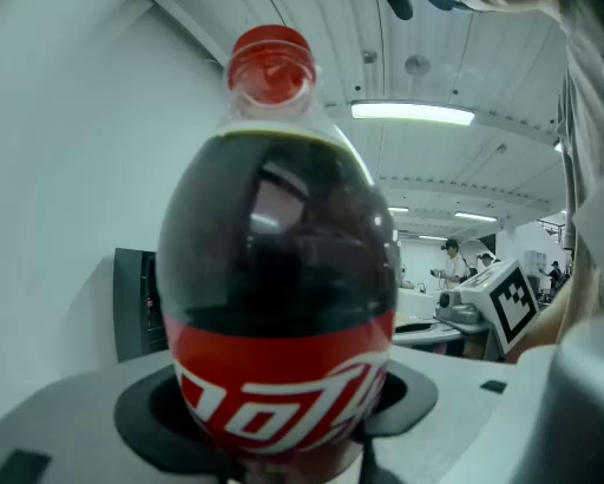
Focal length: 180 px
Q1. how far away is the drink seen at (275, 313) from the camera in this shot
(in metres) Tell me briefly.
A1. 0.039 m from the camera.

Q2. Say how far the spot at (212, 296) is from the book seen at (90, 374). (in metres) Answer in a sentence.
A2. I can't see the book here.

